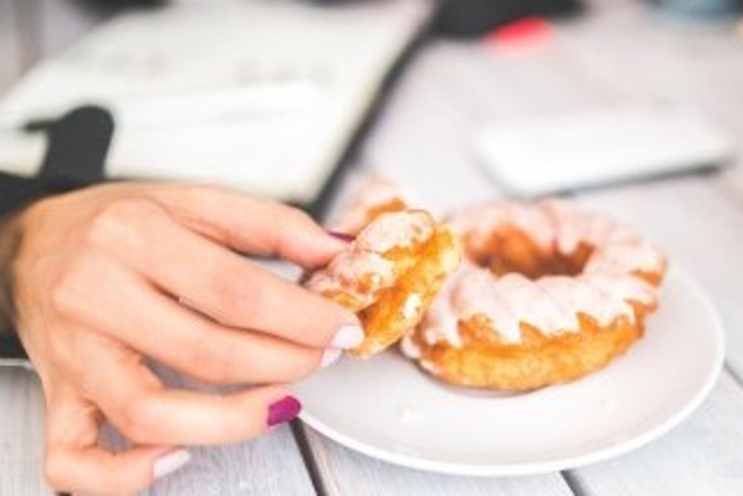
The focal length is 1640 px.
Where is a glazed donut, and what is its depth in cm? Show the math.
Position in the image: (536, 296)
Opposite edges: (404, 350), (657, 250)
Size in the image = √((657 - 404)² + (350 - 250)²) = 272 px
Real size ≈ 9.7 cm
Depth = focal length × real size / size in the image = 1640 × 9.7 / 272 = 58.5 cm
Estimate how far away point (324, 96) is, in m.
0.787
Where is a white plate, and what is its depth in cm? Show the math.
Position in the image: (527, 420)
Opposite edges: (308, 424), (718, 369)
Size in the image = √((718 - 308)² + (424 - 369)²) = 414 px
Real size ≈ 14.4 cm
Depth = focal length × real size / size in the image = 1640 × 14.4 / 414 = 57.0 cm
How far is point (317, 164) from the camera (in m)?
0.723
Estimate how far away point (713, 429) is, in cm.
58.7
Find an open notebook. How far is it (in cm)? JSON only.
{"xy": [213, 91], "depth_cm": 76.4}
